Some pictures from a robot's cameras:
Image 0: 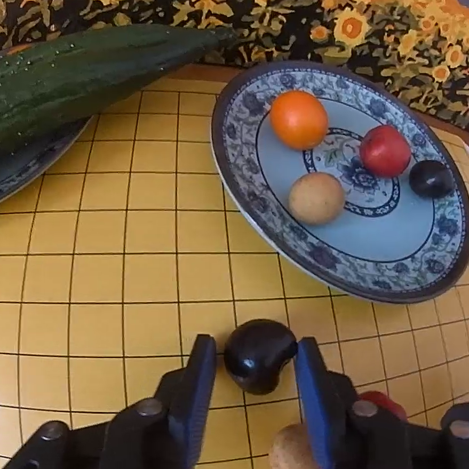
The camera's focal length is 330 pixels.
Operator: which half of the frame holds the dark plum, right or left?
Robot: right
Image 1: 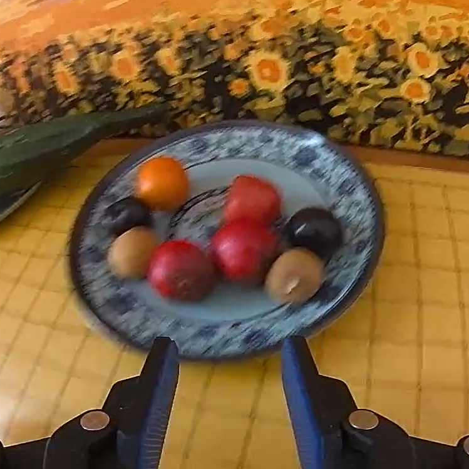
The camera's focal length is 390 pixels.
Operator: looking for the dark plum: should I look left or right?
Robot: left
